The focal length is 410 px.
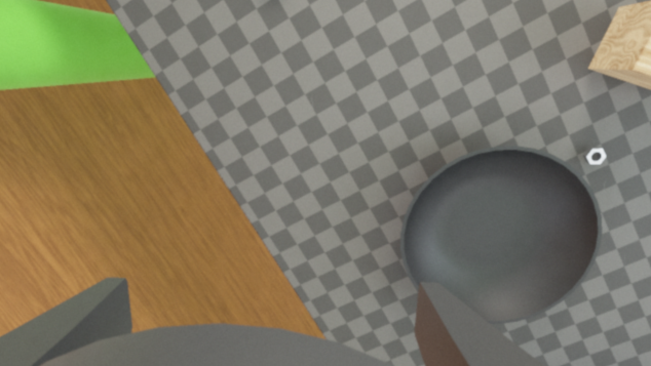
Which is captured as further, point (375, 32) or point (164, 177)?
point (164, 177)

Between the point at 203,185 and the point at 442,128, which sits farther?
the point at 203,185

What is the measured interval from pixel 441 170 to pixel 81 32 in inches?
16.43

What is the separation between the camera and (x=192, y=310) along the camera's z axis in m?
0.750

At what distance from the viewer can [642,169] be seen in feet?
1.107

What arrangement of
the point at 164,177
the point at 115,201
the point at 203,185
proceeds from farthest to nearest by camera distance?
the point at 203,185
the point at 164,177
the point at 115,201

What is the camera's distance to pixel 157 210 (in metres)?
0.796

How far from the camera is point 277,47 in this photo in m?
0.334

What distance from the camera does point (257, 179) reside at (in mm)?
369

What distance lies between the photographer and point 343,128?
349mm

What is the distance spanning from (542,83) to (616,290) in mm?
206

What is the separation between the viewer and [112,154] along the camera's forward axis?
0.754m

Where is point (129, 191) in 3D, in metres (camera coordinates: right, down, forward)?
(-0.361, 0.015, 0.749)

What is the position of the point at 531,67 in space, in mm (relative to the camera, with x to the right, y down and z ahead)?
(164, -92, 322)

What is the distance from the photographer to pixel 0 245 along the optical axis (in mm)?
491

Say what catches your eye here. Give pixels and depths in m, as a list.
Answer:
- bowl [503, 232]: 0.359 m
- nut [597, 159]: 0.335 m

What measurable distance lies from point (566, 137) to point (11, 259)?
2.028 ft

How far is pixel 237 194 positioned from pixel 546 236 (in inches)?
10.93
